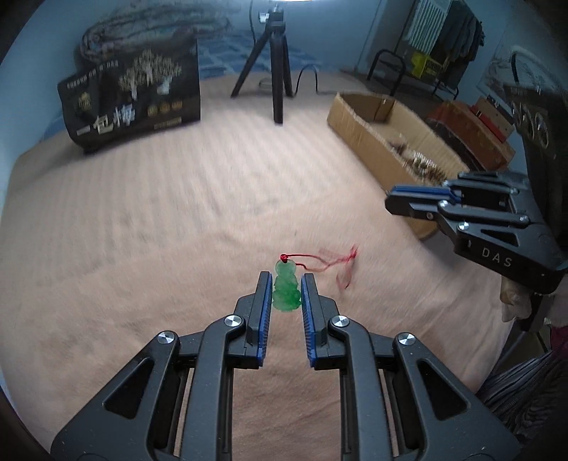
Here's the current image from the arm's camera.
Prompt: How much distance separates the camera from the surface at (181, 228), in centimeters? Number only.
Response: 20.8

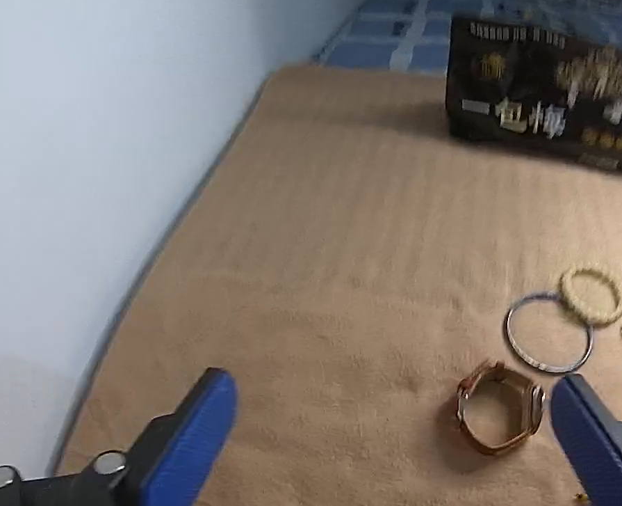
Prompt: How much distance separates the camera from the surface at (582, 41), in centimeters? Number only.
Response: 31.3

